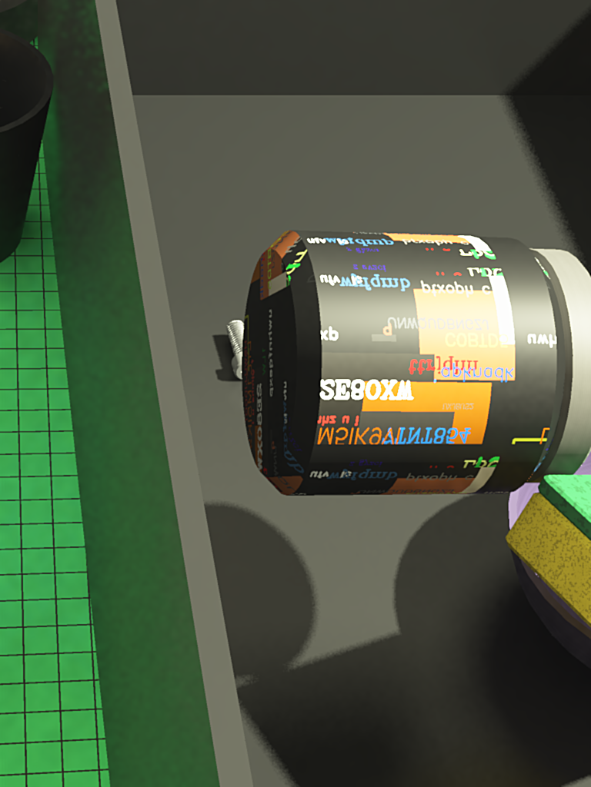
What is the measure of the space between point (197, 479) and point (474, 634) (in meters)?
0.28

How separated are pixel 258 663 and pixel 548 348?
6.81 inches

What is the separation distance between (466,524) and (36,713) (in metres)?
0.19

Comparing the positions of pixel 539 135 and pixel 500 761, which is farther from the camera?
pixel 539 135

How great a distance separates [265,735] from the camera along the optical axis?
0.56 metres

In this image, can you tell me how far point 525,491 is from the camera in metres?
0.61

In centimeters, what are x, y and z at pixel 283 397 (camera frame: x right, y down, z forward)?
(-0.4, 0.1, 48.8)

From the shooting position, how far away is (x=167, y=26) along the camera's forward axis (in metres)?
0.80

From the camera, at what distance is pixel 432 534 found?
637 millimetres

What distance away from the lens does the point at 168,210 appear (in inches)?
29.99

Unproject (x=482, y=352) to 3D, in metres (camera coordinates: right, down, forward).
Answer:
(0.057, -0.012, 0.482)

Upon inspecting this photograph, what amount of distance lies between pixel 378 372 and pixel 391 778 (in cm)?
16.3

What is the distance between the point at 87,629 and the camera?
58.8 centimetres

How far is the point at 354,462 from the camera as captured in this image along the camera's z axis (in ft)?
1.59

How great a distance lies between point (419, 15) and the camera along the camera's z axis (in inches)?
32.28

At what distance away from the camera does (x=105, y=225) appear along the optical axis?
481mm

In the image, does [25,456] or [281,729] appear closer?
[281,729]

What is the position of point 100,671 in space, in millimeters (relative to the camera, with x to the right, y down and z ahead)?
(-69, 99, 565)

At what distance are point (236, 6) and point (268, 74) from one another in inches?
1.79

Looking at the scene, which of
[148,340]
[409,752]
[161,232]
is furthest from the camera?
[161,232]

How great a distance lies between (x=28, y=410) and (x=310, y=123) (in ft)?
0.82

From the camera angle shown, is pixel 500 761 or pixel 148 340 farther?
pixel 500 761

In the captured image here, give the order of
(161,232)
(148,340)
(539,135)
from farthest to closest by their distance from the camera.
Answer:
(539,135), (161,232), (148,340)
